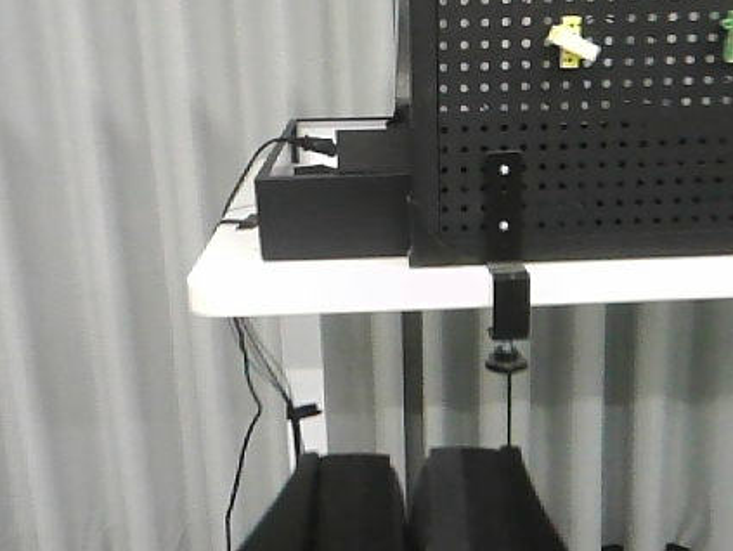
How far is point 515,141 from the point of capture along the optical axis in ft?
2.221

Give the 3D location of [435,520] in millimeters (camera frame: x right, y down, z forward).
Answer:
(8, 28, 98)

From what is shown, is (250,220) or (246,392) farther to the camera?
(246,392)

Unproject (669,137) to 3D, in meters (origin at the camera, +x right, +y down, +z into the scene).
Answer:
(0.241, -0.110, 0.676)

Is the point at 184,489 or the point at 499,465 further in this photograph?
the point at 184,489

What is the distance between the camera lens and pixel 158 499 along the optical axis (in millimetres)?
1592

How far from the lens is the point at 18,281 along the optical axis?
1.472 m

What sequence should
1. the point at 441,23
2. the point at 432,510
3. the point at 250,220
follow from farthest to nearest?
1. the point at 250,220
2. the point at 441,23
3. the point at 432,510

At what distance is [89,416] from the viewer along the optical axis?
1.568 meters

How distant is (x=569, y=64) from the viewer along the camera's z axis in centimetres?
65.1

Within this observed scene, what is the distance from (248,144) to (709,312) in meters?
0.847

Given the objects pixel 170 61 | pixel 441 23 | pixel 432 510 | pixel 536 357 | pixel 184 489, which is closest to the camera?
pixel 432 510

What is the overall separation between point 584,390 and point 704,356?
22.8cm

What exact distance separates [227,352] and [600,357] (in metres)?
0.647

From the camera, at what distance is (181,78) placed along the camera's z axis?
1.366 m

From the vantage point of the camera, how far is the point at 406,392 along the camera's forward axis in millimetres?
1512

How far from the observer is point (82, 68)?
1.351 meters

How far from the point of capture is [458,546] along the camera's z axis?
3.68 inches

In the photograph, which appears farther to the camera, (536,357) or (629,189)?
(536,357)

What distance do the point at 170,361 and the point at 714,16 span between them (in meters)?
1.142

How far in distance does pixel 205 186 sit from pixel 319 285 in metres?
0.789

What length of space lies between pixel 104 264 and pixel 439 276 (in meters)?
0.884

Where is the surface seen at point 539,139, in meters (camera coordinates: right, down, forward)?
(0.137, -0.108, 0.677)
